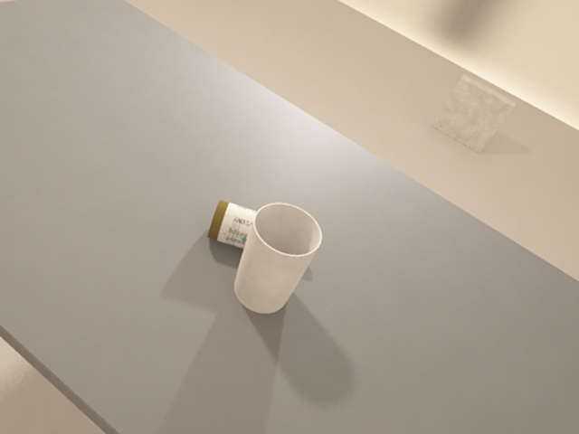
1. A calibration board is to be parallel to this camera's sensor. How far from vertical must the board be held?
Approximately 42 degrees.
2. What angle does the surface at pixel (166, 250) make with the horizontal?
Approximately 0 degrees.
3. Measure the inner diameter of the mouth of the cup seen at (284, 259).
Approximately 3.4 inches.
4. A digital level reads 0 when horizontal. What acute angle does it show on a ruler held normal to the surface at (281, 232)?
Approximately 1 degree.
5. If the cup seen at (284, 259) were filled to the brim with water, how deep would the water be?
Approximately 5.1 inches.
